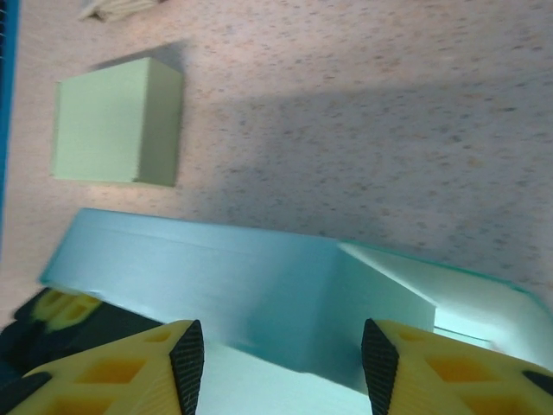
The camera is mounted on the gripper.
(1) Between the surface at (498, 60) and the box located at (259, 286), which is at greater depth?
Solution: the surface at (498, 60)
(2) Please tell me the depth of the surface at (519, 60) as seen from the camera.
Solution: about 173 millimeters
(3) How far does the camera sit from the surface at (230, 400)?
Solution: about 257 millimeters
